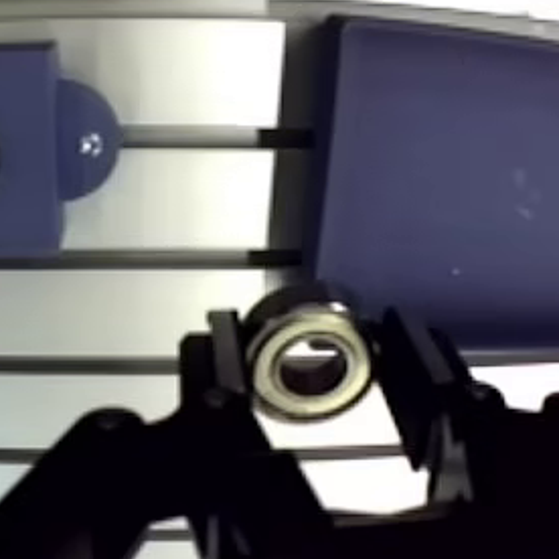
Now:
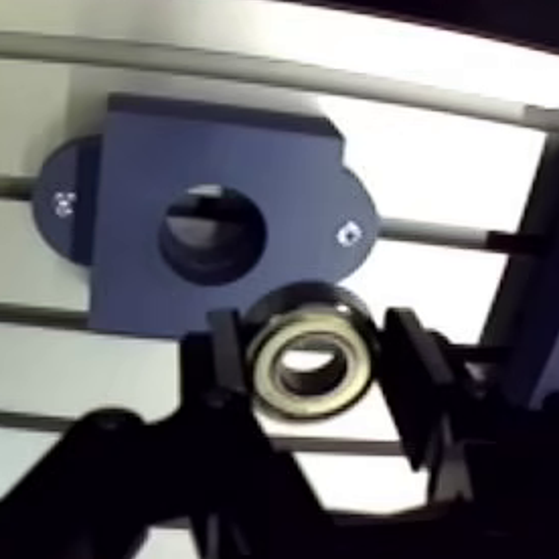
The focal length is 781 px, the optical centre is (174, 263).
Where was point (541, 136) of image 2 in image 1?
[280, 26]
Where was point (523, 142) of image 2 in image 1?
[263, 35]
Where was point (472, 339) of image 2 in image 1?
[260, 243]
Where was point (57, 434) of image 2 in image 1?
out of view
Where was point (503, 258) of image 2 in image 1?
[270, 155]
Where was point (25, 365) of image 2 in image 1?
out of view
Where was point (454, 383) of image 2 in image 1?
on the gripper
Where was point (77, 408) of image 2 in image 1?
out of view
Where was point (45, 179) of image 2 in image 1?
out of view
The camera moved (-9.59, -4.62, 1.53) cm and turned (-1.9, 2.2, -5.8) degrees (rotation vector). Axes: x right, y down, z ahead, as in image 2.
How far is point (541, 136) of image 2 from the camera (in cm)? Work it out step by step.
Match in image 1: (280, 26)
Lens distortion: too large to triangulate
Depth by eye ≈ 25.9 cm
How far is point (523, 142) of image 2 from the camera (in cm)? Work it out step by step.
Match in image 1: (263, 35)
Lens distortion: too large to triangulate
Depth by eye ≈ 26.0 cm
